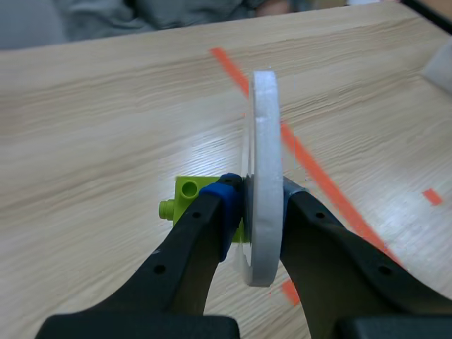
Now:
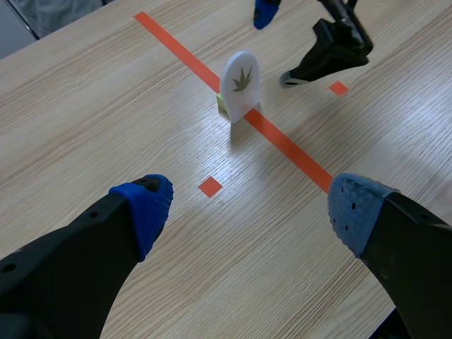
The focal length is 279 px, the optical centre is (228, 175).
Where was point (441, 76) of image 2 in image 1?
out of view
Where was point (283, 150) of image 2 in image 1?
hidden
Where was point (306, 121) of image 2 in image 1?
[402, 228]
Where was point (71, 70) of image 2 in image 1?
[127, 85]
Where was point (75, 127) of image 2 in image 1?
[121, 159]
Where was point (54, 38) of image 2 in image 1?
[112, 43]
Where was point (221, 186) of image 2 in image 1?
hidden
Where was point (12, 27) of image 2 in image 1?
[42, 14]
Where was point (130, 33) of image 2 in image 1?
[203, 66]
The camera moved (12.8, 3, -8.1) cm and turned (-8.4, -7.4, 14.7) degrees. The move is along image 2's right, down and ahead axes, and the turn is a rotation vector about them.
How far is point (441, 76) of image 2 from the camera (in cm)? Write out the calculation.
Match in image 1: out of view, so can't triangulate
Depth by eye ≈ 36.6 cm
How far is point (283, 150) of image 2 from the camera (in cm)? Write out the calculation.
Match in image 1: hidden, so can't triangulate
Depth by eye ≈ 33.4 cm
